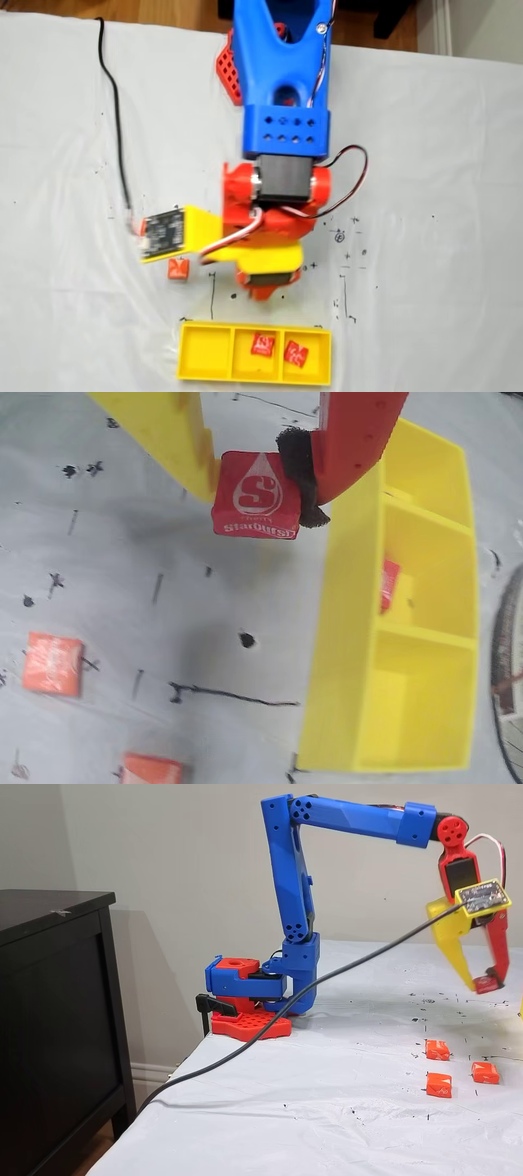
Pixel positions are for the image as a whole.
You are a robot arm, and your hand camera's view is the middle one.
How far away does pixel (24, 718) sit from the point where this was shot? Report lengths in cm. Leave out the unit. 14.4
